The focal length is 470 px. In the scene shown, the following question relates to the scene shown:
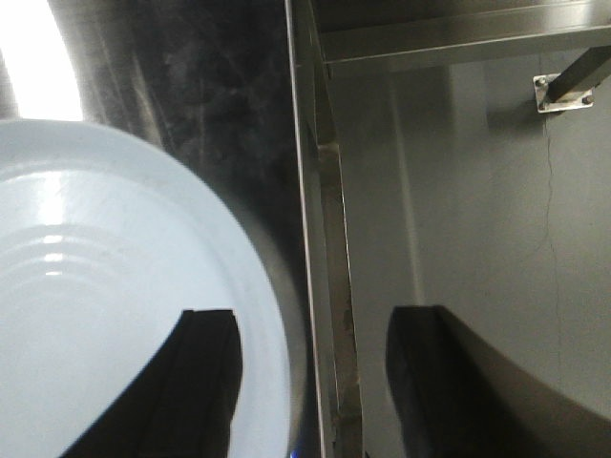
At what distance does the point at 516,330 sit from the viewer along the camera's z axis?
90.3cm

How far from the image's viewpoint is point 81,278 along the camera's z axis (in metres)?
0.180

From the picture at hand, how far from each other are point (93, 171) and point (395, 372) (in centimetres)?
13.7

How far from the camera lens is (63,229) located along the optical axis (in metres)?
0.182

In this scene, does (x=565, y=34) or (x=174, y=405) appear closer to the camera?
(x=174, y=405)

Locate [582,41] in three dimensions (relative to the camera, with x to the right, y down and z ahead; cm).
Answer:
(34.6, -21.3, 59.9)

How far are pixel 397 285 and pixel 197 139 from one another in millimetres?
814

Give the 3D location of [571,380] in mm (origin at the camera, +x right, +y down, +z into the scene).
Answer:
(488, 310, 880)

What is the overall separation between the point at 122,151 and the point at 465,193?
0.869 m

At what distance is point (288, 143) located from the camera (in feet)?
0.591

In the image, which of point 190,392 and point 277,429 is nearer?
point 190,392

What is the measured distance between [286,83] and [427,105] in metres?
0.861

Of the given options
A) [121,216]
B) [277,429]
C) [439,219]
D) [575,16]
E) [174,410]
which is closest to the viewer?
[174,410]

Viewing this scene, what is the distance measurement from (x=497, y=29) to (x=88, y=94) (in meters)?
0.535

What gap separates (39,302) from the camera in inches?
7.13

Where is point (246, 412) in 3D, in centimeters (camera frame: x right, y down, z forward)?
(-2.0, 7.0, 16.6)

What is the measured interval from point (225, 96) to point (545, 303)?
0.890 metres

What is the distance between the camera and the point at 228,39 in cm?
18.9

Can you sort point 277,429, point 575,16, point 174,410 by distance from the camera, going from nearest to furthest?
point 174,410 → point 277,429 → point 575,16

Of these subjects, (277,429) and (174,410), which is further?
(277,429)

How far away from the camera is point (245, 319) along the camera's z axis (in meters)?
0.168

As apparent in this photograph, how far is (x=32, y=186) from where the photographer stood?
0.184 metres

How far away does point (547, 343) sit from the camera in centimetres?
89.2
